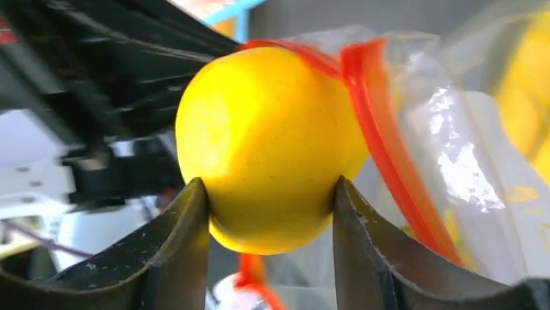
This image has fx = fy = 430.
**Question:** narrower than 3 cm, the lemon at (x=265, y=141)?
**Answer:** No

